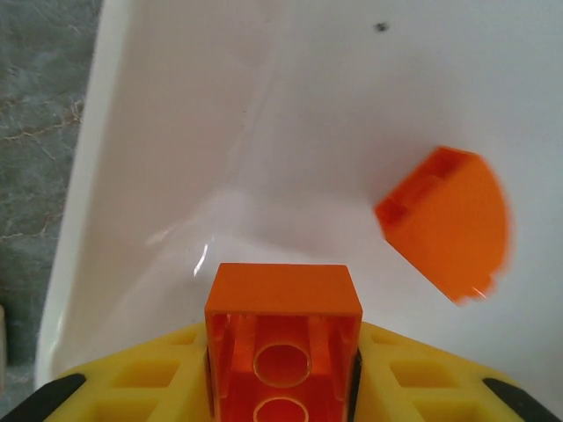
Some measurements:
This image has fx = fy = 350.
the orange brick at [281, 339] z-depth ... 7.4 cm
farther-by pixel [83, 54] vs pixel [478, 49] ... 2.4 cm
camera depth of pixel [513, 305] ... 12.2 cm
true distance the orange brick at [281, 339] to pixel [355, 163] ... 6.9 cm
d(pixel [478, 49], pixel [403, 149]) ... 3.7 cm
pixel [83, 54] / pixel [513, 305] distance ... 18.4 cm
